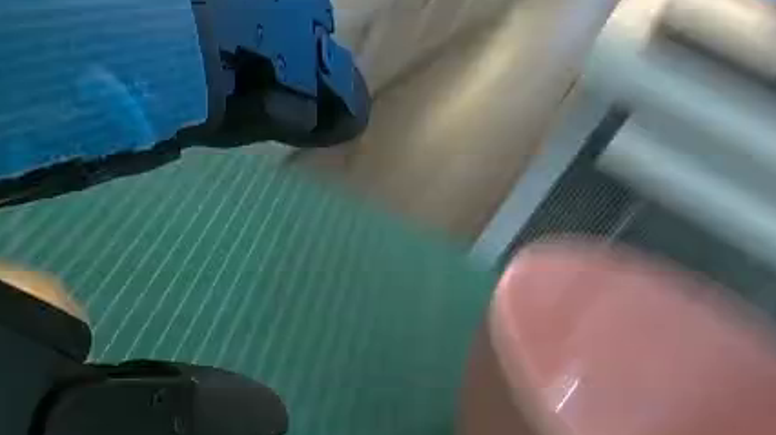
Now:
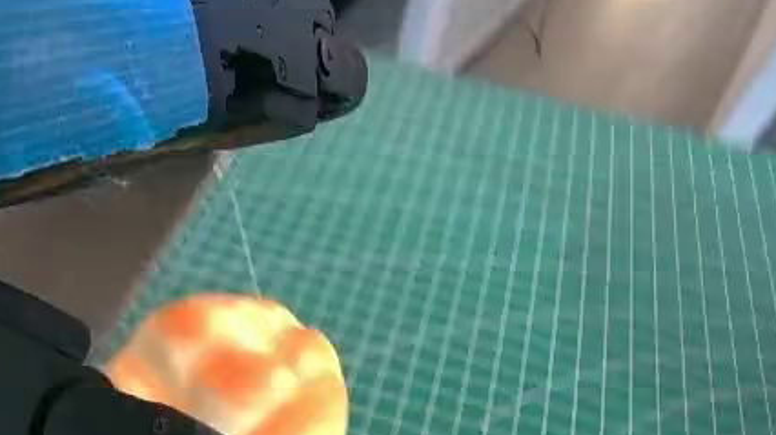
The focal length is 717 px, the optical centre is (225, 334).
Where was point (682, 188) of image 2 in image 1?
[372, 243]
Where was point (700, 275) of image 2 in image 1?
[365, 301]
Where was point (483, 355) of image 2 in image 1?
[191, 324]
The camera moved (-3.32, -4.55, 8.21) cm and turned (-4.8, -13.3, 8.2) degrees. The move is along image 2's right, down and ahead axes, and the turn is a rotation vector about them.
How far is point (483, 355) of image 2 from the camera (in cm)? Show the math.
Match in image 1: (191, 324)
Lens distortion: small
Without the rotation = (191, 324) rotated by (4.8, 13.3, -8.2) degrees = (353, 256)
Shift in x = 353 − 483 = -130 px
Pixels from centre = 353 − 225 = 128 px
Depth = (focal length × move right − pixels from centre × move ahead) / shift = (717 × (-3.32) − 128 × 8.21) / (-130) = (-2380.44 − 1050.88) / (-130) = -3431.32 / (-130) = 26.4 cm
